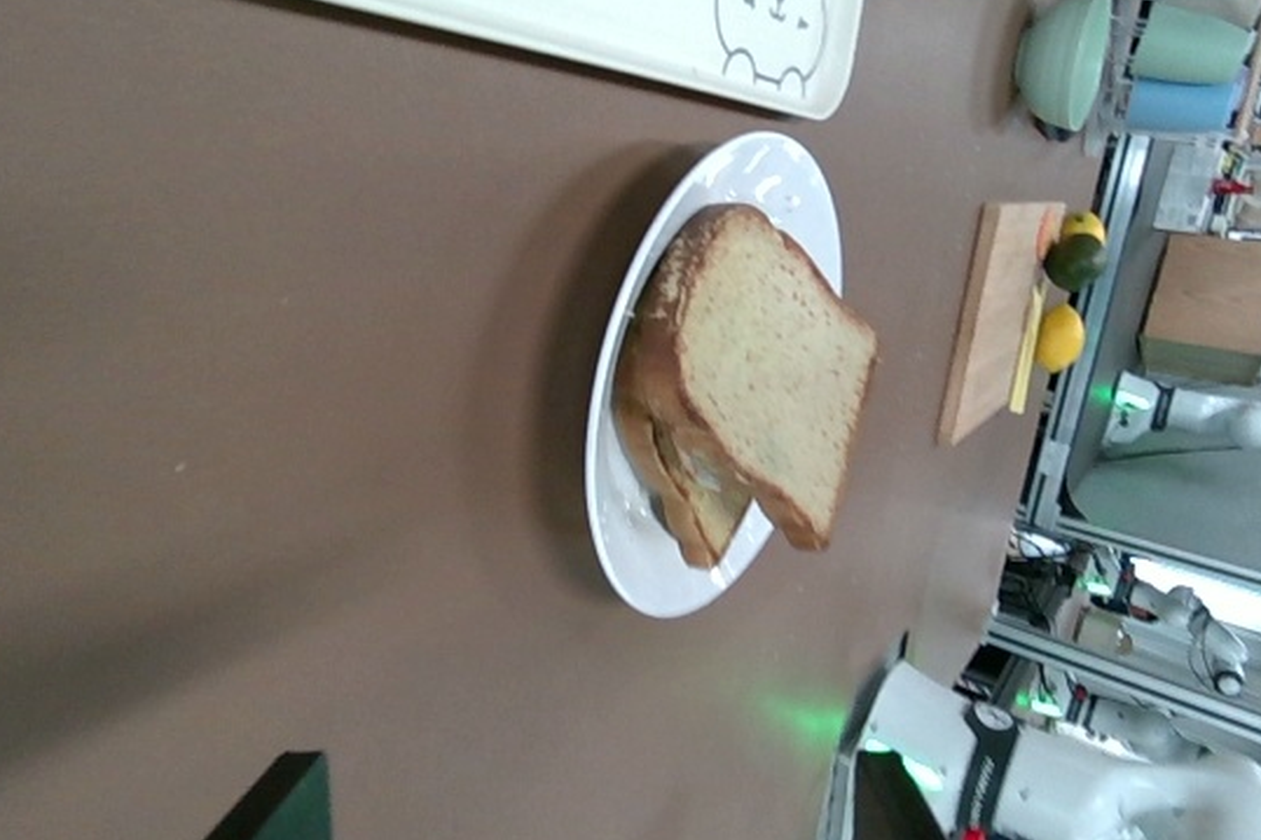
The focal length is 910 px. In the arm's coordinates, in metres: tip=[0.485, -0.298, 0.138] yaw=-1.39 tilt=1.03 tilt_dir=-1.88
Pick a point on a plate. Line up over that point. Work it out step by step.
Plate: at (639, 551)
Going straight down, the gripper lands at: (165, 533)
Error right in the image ≈ 0.185 m
Error up in the image ≈ -0.114 m
Image right, in the arm's axes = (cos(yaw), sin(yaw)) = (cos(-1.39), sin(-1.39)) = (0.180, -0.984)
Image up, in the arm's axes = (-sin(yaw), cos(yaw)) = (0.984, 0.180)
Move = error right × image right + error up × image up = 0.185 × (0.180, -0.984) + (-0.114) × (0.984, 0.180) = (-0.079, -0.203) m
New position = tip + move = (0.485, -0.298) + (-0.079, -0.203) = (0.406, -0.501) m
Distance to move = √((-0.079)² + (-0.203)²) = 0.218 m
Lined up before moving (within 0.02 m)? 0.218 ≥ 0.02, so no
